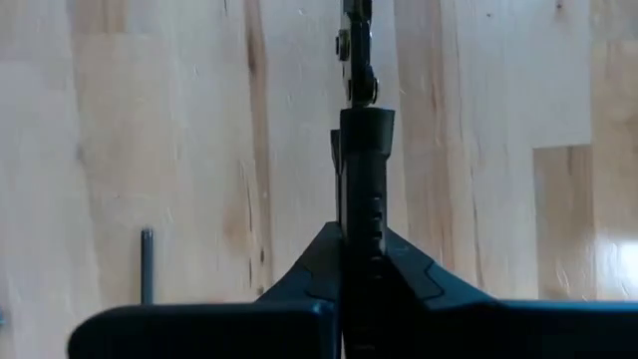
[request] Can you measure the spot at pixel x=83, y=175 to the spot at pixel x=595, y=48 (millimetres)? No need to be exact. Digits only.
[reply] 318
[request] What's the camera's distance to the spot at pixel x=83, y=175 (millimetres)? No need to be exact. Digits only.
[reply] 169
[request] camera to the spot at pixel x=281, y=195 distance pls
In millimetres, please. No need to be exact. Digits only.
[reply] 185
[request] I'd like to know the distance between the spot at pixel x=322, y=271 and the spot at pixel x=530, y=67. In millimetres, please. No need to be exact. Digits only.
[reply] 208
[request] depth from camera for the spot at pixel x=322, y=271
In millimetres, please. No need to be exact. Digits only.
[reply] 70
[request] For the spot at pixel x=306, y=271 and the spot at pixel x=530, y=67, whose distance to the camera is larger?
[reply] spot at pixel x=530, y=67
[request] Let me know the depth of the spot at pixel x=551, y=103. In millimetres, please. No need to be exact. Digits only.
[reply] 207
[request] How far is the spot at pixel x=595, y=48 from me, looking through this camera (millimetres)? No need to be exact. Digits only.
[reply] 210
